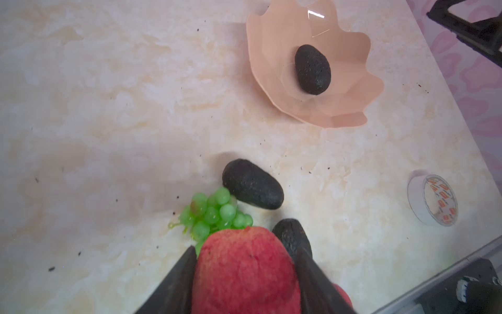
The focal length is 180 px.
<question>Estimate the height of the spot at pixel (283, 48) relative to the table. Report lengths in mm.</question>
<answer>~17 millimetres</answer>
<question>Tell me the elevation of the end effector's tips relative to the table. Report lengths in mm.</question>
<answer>~164 millimetres</answer>
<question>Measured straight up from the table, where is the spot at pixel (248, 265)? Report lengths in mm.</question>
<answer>~178 millimetres</answer>
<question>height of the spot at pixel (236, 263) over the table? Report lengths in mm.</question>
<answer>~176 millimetres</answer>
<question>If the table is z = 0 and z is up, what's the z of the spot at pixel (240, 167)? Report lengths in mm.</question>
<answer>~44 millimetres</answer>
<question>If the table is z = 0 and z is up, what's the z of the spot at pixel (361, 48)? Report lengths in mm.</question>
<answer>~59 millimetres</answer>
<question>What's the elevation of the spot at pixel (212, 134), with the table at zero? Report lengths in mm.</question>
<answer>~0 millimetres</answer>
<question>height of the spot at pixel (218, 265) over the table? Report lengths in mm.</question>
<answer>~174 millimetres</answer>
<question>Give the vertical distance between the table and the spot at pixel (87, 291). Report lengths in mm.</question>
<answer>~0 millimetres</answer>
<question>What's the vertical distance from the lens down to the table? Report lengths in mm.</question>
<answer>~265 millimetres</answer>
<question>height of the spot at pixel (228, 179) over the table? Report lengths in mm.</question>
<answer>~40 millimetres</answer>
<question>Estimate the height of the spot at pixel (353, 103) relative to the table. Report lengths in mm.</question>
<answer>~42 millimetres</answer>
